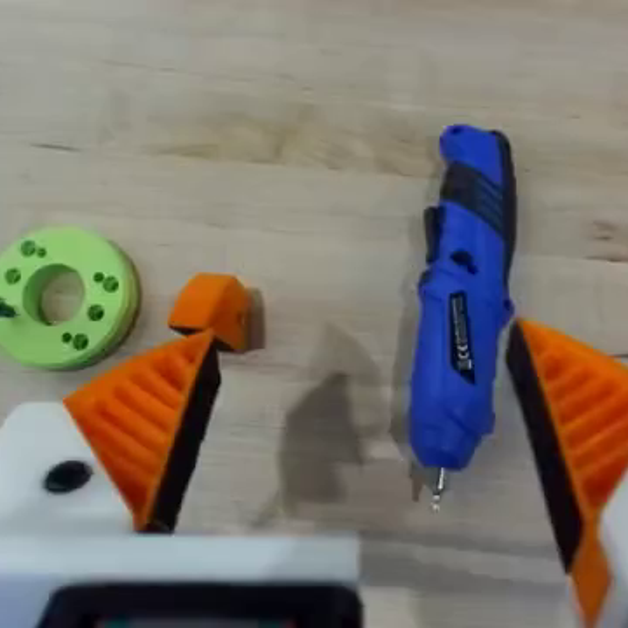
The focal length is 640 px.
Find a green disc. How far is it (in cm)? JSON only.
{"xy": [72, 342], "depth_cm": 37.9}
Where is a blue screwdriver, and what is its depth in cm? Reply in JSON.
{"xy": [471, 218], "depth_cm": 37.2}
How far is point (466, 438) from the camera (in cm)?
34.3
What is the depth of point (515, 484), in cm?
37.6
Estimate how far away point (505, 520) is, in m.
0.372
